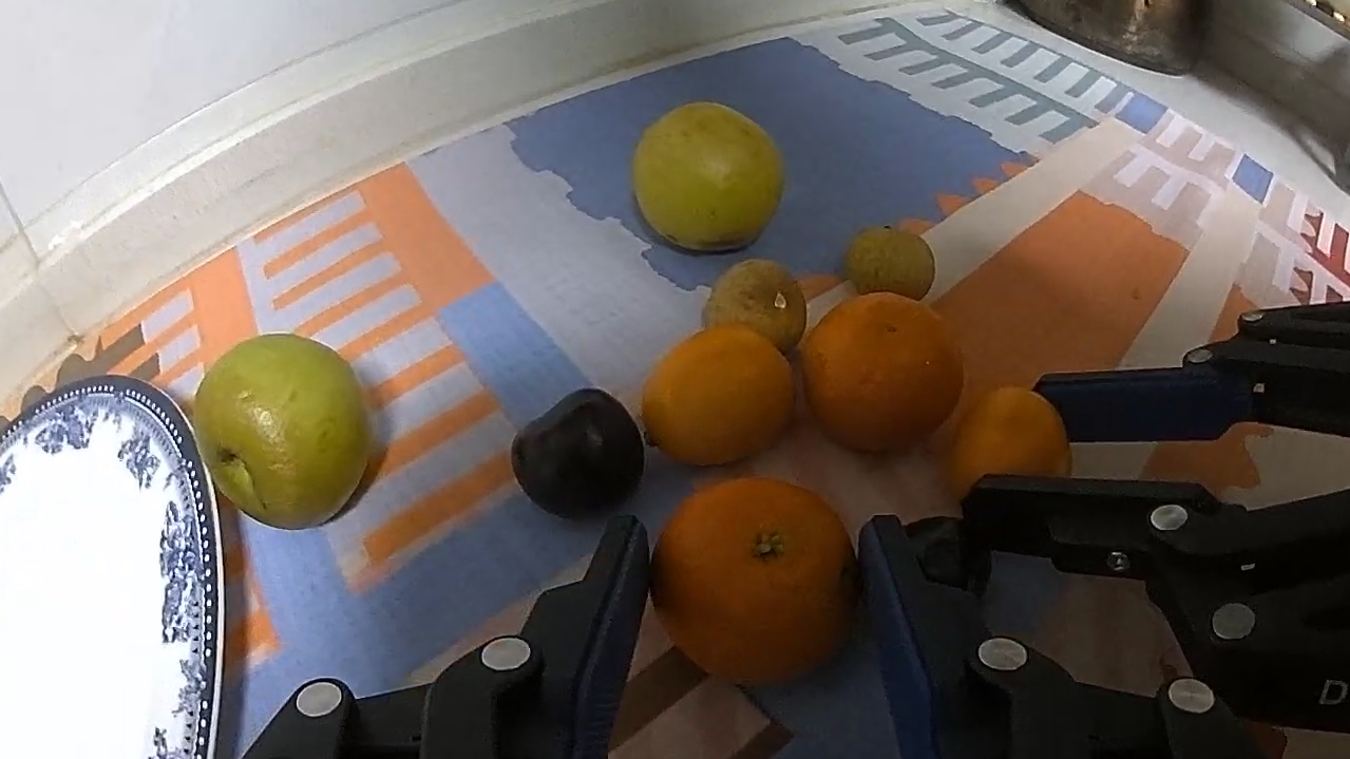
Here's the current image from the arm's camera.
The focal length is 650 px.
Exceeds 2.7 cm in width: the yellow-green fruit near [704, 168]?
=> Yes
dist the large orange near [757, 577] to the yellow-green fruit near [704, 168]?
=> Approximately 12.9 cm
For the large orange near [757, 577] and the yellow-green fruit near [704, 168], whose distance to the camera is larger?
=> The yellow-green fruit
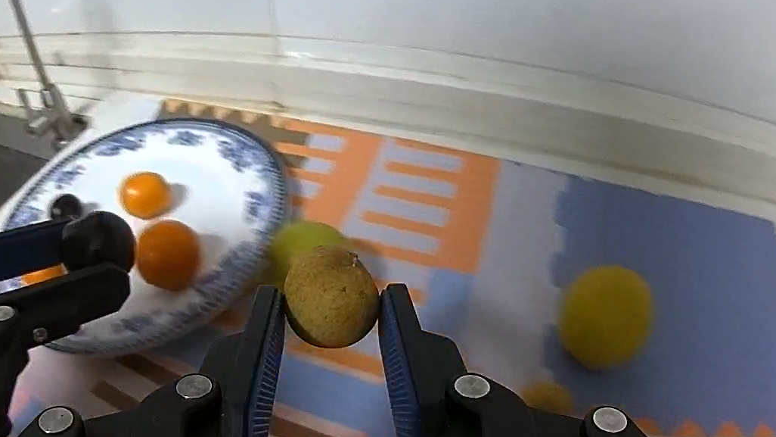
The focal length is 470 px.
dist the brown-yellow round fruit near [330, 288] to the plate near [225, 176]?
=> Approximately 22.7 cm
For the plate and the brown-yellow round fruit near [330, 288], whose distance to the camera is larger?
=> The plate
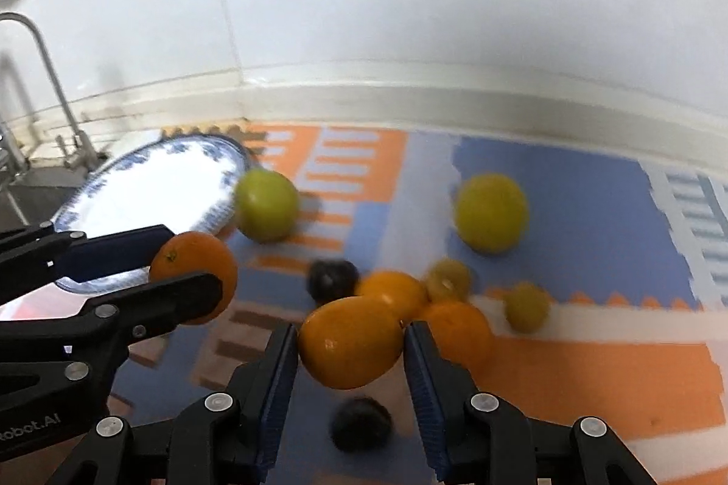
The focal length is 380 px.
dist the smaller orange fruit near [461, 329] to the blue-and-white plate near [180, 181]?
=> Approximately 28.4 cm
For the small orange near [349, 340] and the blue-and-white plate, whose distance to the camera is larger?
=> The blue-and-white plate
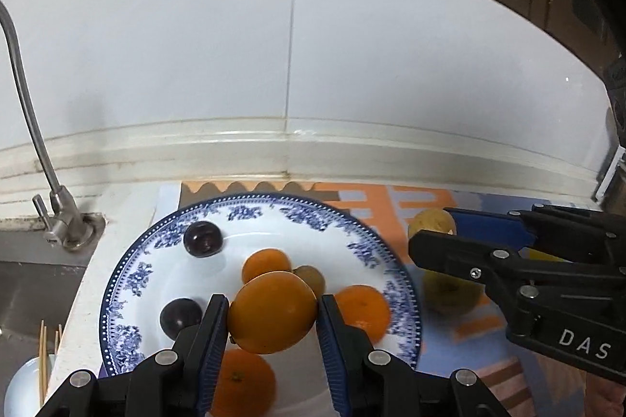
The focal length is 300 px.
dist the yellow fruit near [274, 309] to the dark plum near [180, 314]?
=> Approximately 8.0 cm
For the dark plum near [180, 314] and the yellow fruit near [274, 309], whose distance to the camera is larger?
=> The dark plum
